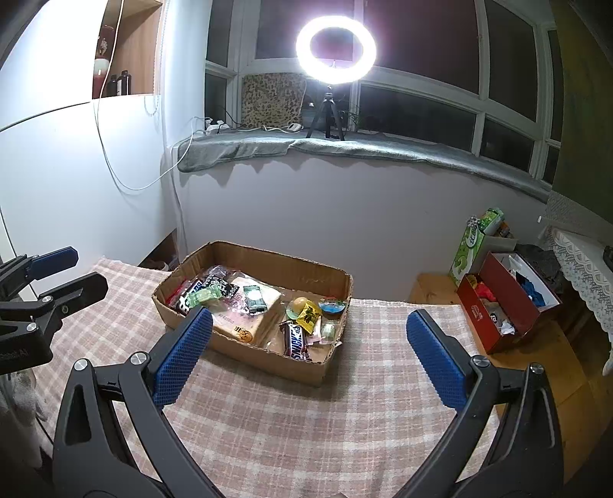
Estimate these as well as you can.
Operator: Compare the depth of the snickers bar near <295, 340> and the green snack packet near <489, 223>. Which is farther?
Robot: The green snack packet.
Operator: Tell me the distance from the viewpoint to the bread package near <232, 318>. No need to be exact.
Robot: Approx. 11 in.
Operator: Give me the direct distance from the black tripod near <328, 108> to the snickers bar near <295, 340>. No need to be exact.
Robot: Approx. 29 in.
